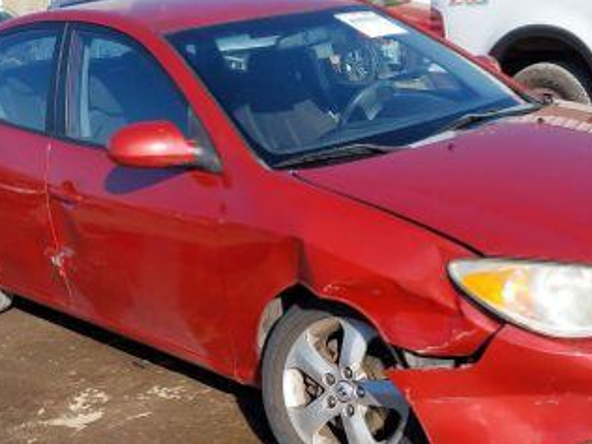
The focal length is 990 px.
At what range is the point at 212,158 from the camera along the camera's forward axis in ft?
11.4

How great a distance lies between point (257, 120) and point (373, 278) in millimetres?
893

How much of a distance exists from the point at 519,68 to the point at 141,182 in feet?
14.4

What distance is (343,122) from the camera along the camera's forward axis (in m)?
3.71

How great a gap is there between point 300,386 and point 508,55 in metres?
4.65

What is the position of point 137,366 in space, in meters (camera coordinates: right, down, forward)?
(-0.73, 0.66, 4.59)

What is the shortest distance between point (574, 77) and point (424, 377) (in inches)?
182

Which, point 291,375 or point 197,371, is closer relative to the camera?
point 291,375

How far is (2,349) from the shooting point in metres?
5.01

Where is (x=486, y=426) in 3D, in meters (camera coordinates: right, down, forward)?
(0.54, 0.58, 2.81)

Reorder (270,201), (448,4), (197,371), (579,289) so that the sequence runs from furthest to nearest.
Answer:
(448,4)
(197,371)
(270,201)
(579,289)

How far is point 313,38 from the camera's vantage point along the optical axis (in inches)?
162

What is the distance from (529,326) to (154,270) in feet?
5.10

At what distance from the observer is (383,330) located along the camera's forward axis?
116 inches

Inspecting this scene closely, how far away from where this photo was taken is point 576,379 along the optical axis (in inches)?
106

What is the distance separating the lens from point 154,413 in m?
4.10

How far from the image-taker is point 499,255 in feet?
9.17

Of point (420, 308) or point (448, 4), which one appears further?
point (448, 4)

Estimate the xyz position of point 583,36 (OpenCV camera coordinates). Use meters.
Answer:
(1.97, -1.27, 6.79)

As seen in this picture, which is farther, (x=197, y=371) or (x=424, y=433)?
(x=197, y=371)

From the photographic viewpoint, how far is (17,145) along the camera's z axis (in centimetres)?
438

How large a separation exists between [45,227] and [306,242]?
157 centimetres

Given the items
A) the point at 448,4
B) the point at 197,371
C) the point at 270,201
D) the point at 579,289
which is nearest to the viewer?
the point at 579,289
